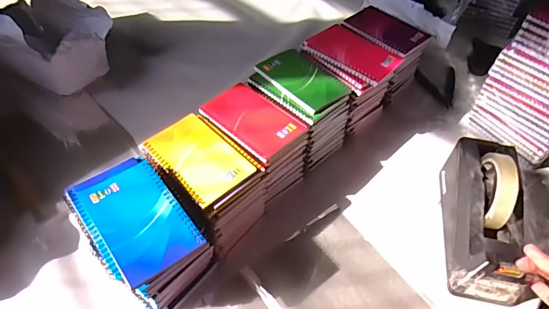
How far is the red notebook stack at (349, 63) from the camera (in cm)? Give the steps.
Edges: (305, 39), (354, 131)
Real size ≈ 17.3 cm
Size in the image = √((354 - 305)² + (131 - 39)²) = 104 px
Focal length ≈ 390 px
Depth = focal length · real size / size in the image = 390 · 17.3 / 104 = 64.9 cm
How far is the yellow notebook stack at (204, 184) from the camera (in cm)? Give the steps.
Edges: (175, 122), (252, 227)
Real size ≈ 17.5 cm
Size in the image = √((252 - 175)² + (227 - 122)²) = 130 px
Depth = focal length · real size / size in the image = 390 · 17.5 / 130 = 52.5 cm
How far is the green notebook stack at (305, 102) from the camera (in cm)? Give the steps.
Edges: (274, 55), (337, 149)
Real size ≈ 18.2 cm
Size in the image = √((337 - 274)² + (149 - 55)²) = 113 px
Depth = focal length · real size / size in the image = 390 · 18.2 / 113 = 62.8 cm
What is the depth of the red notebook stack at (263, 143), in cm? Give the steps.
Edges: (230, 88), (299, 181)
Real size ≈ 16.9 cm
Size in the image = √((299 - 230)² + (181 - 88)²) = 116 px
Depth = focal length · real size / size in the image = 390 · 16.9 / 116 = 56.8 cm
